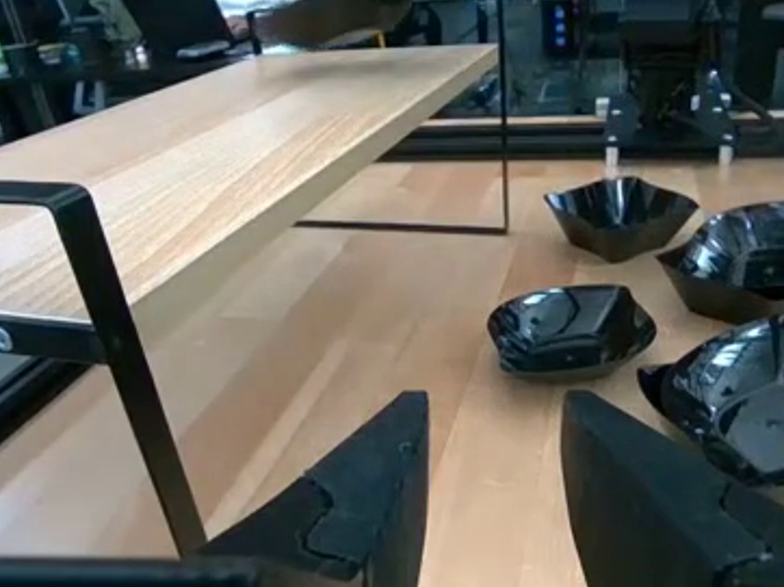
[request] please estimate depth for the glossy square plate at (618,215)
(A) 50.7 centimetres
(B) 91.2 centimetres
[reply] A
